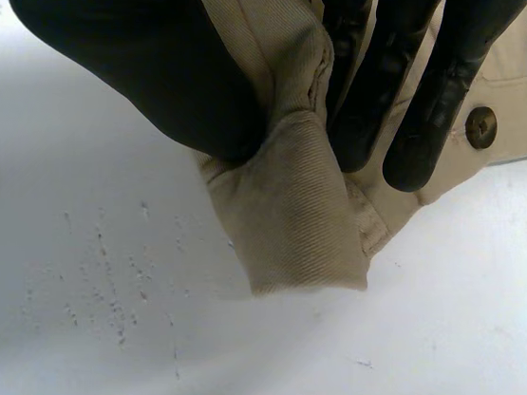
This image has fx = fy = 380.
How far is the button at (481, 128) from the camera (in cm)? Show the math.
Actual size ≈ 2.2 cm
Edge pixels: (481, 106), (481, 149)
Size in the image = 149 - 106 = 43 px
Depth = focal length · actual size / size in the image = 380 · 2.2 / 43 = 19.4 cm
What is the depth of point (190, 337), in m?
0.11
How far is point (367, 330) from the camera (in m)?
0.14
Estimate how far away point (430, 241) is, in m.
0.16
